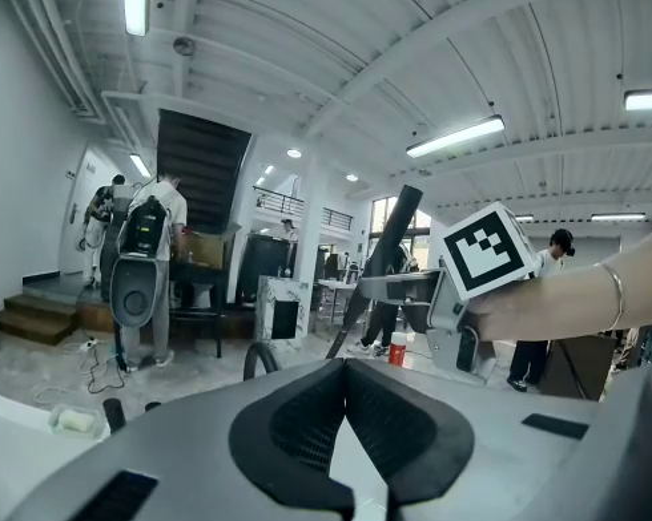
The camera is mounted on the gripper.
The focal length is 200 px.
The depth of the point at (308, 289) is 99.1 inches.
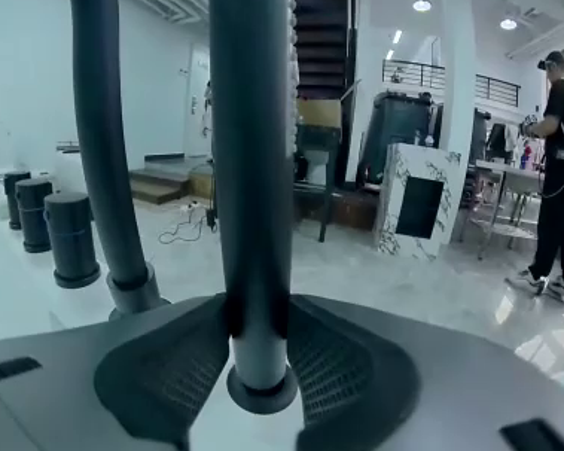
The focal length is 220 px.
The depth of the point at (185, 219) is 79.4 inches.
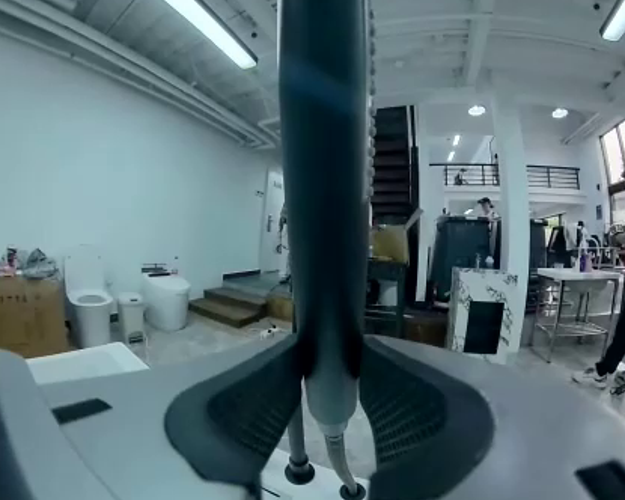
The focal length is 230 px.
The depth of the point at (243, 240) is 165.8 inches.
